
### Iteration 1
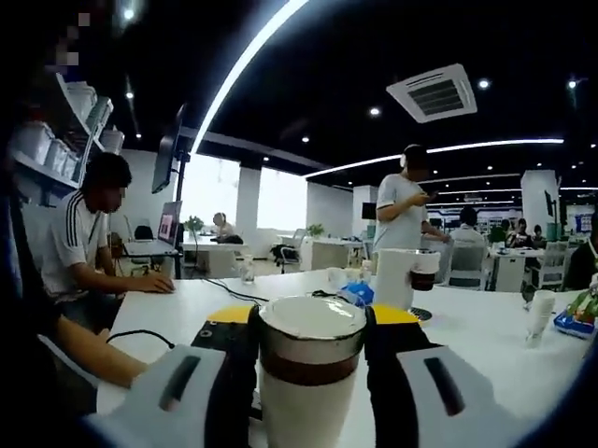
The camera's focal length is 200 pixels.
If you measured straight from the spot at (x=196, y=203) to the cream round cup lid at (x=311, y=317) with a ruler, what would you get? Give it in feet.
15.0ft

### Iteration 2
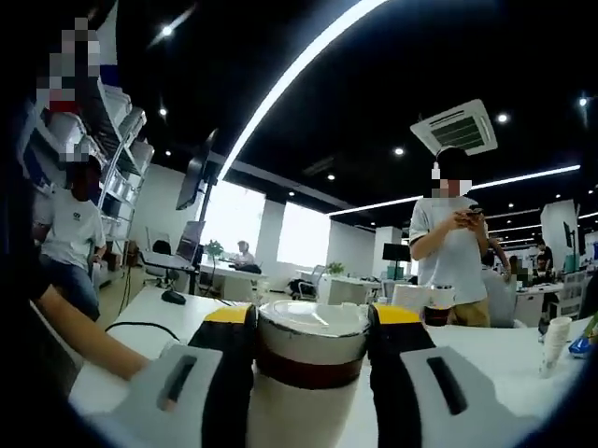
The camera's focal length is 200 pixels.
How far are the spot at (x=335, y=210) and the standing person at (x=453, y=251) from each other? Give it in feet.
16.1ft
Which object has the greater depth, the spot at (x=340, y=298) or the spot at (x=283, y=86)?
the spot at (x=340, y=298)
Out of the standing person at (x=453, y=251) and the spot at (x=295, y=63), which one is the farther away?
the spot at (x=295, y=63)
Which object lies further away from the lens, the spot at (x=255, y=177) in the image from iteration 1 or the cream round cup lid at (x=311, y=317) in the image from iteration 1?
the spot at (x=255, y=177) in the image from iteration 1
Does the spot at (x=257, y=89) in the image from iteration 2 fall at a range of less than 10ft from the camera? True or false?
true
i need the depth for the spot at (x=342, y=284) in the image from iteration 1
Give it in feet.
2.8ft
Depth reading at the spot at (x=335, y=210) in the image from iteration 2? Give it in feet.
18.6ft
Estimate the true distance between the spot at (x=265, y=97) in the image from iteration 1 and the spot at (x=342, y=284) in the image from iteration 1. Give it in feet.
9.6ft
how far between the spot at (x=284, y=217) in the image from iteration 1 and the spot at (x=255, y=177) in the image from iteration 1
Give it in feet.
4.4ft
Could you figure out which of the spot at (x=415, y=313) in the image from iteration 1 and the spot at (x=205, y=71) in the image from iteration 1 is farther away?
the spot at (x=205, y=71) in the image from iteration 1
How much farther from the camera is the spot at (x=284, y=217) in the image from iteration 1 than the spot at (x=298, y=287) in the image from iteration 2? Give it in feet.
7.9ft
